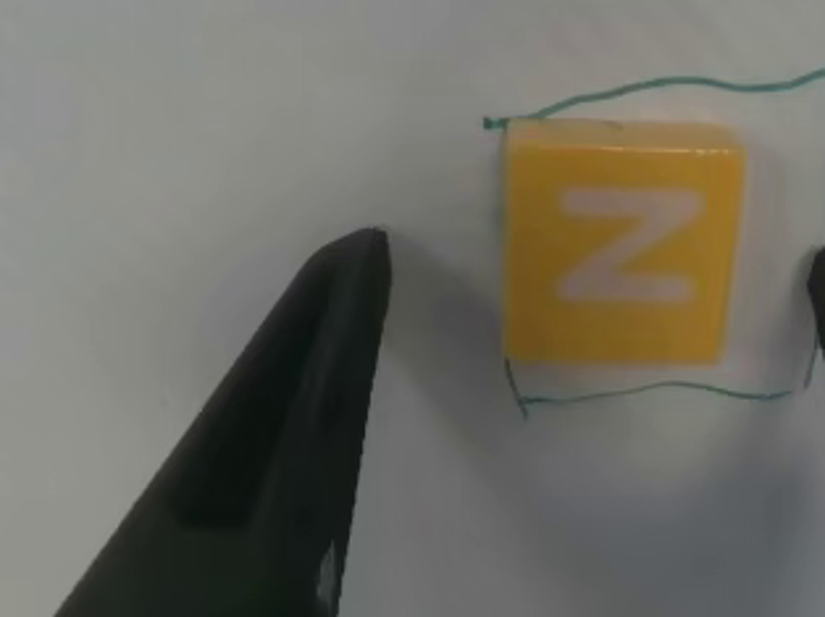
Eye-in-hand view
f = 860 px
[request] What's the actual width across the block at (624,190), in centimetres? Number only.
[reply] 3
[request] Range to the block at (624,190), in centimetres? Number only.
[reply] 11
